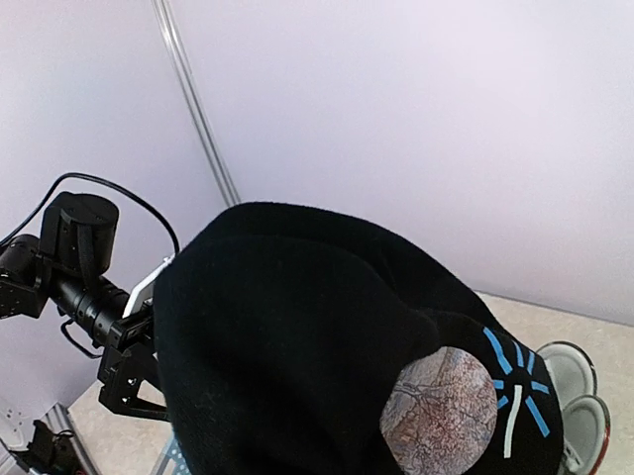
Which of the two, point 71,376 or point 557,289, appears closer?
point 557,289

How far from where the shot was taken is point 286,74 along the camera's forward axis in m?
0.596

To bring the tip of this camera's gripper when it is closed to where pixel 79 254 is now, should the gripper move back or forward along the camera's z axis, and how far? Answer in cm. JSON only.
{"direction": "forward", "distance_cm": 15.0}

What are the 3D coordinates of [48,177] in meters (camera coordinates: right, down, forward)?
(-0.568, -0.125, 0.542)

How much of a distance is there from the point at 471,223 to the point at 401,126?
20.7 centimetres

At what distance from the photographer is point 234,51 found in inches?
24.82

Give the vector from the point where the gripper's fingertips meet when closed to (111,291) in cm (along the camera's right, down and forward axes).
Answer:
(-19.8, -0.2, 18.2)

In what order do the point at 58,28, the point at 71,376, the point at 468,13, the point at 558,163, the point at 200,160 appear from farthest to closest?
the point at 200,160, the point at 71,376, the point at 58,28, the point at 558,163, the point at 468,13

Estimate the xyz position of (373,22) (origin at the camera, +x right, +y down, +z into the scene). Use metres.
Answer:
(0.084, -0.330, 0.442)

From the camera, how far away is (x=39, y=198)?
20.99 inches

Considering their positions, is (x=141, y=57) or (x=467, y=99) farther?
(x=141, y=57)

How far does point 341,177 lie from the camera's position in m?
0.674

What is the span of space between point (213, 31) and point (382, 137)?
44.7 centimetres

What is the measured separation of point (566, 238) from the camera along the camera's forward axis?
1.474ft

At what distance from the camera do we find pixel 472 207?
534 mm

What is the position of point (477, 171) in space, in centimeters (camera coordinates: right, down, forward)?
(25.3, -10.5, 49.1)

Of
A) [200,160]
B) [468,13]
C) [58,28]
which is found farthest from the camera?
[200,160]

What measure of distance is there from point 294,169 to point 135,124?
15.83 inches

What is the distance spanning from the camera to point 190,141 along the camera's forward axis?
82.5 cm

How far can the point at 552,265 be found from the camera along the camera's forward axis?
1.607ft

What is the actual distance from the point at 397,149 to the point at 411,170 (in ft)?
0.144

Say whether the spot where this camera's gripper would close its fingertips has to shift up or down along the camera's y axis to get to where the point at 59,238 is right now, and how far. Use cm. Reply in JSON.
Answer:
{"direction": "up", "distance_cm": 5.1}

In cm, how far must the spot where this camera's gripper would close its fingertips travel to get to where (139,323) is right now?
22.2

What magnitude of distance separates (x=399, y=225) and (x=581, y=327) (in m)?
0.409

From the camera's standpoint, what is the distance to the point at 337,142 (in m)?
0.629

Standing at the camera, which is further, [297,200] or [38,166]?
[297,200]

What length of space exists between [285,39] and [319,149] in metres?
0.231
